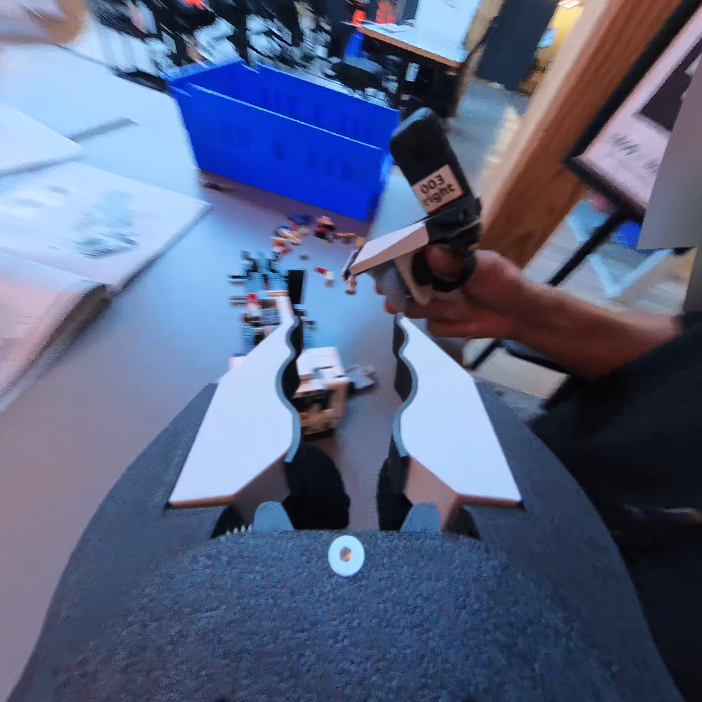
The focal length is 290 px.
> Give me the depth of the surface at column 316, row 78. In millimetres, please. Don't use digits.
three thousand seven hundred four millimetres
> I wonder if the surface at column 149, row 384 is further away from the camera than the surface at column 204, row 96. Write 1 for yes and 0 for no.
0
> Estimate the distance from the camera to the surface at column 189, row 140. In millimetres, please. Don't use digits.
four hundred twelve millimetres
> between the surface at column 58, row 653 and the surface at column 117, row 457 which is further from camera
the surface at column 117, row 457
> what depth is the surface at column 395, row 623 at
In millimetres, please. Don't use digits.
forty-three millimetres
